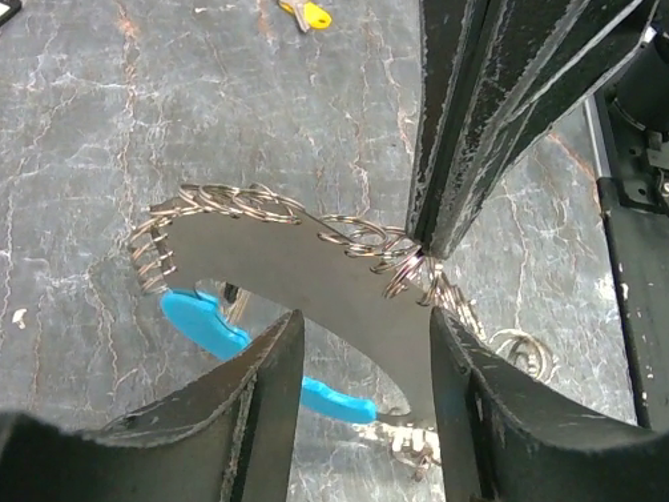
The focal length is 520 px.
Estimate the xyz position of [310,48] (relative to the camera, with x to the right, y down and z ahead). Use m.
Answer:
(-0.018, -0.158, 0.412)

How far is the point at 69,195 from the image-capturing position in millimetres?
318

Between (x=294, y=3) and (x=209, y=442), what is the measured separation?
0.434m

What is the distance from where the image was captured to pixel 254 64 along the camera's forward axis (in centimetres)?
39.4

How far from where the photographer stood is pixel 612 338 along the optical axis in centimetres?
32.0

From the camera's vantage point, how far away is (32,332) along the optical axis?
27.5cm

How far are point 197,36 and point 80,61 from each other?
0.083 metres

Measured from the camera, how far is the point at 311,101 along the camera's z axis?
0.384 m

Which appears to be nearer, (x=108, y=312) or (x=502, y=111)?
(x=502, y=111)

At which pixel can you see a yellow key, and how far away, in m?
(301, 13), 0.428 m

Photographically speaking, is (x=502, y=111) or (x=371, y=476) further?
(x=371, y=476)

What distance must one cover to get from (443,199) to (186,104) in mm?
287

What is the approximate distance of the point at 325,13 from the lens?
434 millimetres

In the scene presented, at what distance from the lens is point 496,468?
0.229ft

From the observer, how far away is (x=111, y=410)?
261 mm

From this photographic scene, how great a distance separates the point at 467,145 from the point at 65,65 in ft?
1.135

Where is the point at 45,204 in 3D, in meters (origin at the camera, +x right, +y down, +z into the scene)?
(-0.167, -0.027, 0.313)

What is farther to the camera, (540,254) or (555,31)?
(540,254)
